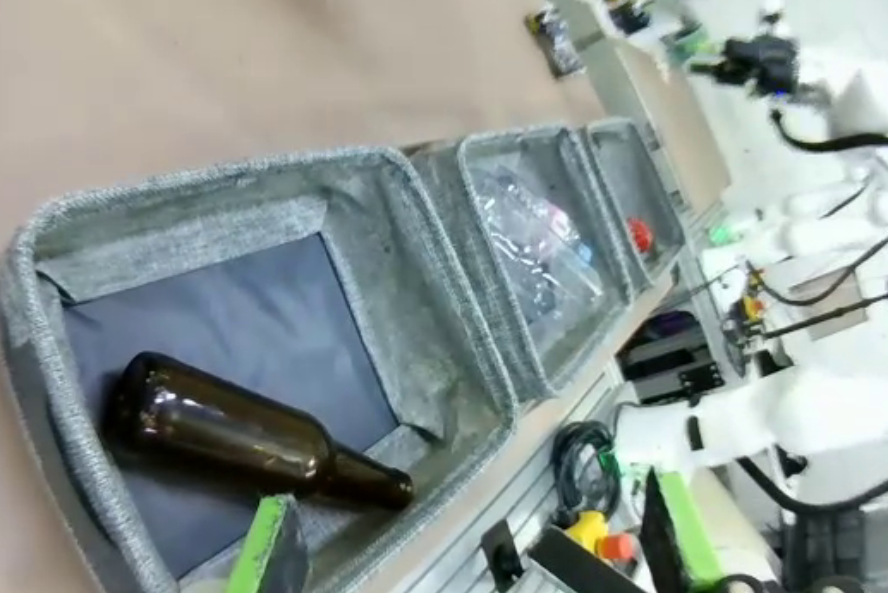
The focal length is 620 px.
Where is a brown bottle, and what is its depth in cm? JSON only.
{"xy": [172, 415], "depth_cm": 28.7}
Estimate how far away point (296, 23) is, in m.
0.52
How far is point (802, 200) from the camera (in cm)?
185.6
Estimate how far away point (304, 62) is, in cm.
51.0
